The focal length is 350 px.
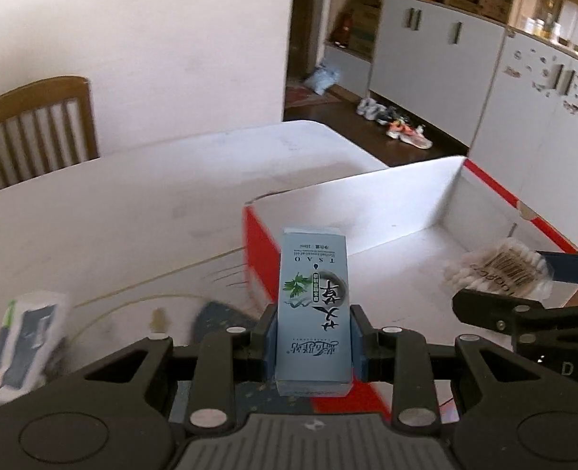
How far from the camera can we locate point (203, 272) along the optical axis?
14.83 inches

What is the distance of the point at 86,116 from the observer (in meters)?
0.92

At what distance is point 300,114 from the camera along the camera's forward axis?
97.13 inches

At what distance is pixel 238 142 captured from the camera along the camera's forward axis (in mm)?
590

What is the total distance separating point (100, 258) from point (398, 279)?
0.34 meters

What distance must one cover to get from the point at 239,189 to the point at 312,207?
18.8 centimetres

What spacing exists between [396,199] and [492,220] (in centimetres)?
11.8

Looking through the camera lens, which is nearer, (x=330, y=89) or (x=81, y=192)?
(x=81, y=192)

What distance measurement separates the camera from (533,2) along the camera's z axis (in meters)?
1.32

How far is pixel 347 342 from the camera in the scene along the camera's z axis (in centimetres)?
12.2

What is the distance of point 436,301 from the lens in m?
0.35

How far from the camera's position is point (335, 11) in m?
2.58

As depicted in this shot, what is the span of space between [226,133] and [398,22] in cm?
210.8

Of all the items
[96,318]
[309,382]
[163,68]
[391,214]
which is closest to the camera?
[309,382]

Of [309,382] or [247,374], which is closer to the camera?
[247,374]

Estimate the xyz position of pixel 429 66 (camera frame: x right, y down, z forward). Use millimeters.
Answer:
(899, -1095, 1978)

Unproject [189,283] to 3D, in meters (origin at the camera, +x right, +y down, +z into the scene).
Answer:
(-0.105, 0.052, 0.362)

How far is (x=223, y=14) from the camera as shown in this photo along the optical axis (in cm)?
100.7

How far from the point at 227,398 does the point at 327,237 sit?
0.09m

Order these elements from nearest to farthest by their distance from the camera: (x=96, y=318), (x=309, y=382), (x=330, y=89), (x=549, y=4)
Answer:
(x=309, y=382) → (x=96, y=318) → (x=549, y=4) → (x=330, y=89)

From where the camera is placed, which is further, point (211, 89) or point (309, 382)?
point (211, 89)

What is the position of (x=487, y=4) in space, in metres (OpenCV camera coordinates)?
(1.191, -1.420, 1.566)

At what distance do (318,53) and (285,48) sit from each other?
6.147 feet
